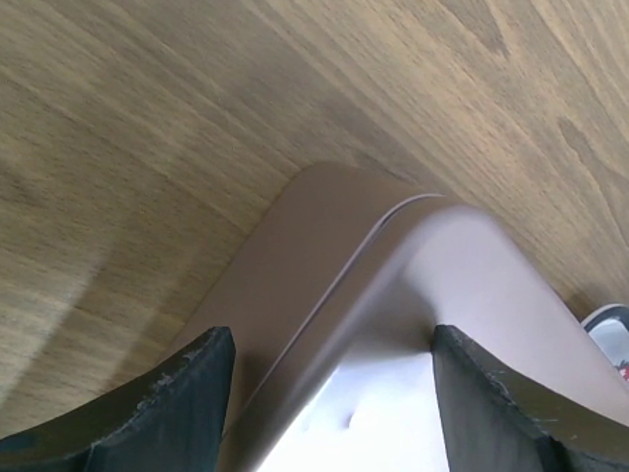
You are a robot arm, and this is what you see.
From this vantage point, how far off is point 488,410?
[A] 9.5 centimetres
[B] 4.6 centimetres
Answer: A
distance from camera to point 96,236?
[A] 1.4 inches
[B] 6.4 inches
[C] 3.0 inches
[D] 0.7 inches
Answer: B
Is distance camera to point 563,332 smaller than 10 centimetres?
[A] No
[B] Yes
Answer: A
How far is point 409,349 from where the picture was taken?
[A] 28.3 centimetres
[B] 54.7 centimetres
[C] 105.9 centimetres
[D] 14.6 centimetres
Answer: D
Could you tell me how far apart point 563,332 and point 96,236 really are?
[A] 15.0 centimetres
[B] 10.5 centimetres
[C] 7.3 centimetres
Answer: A
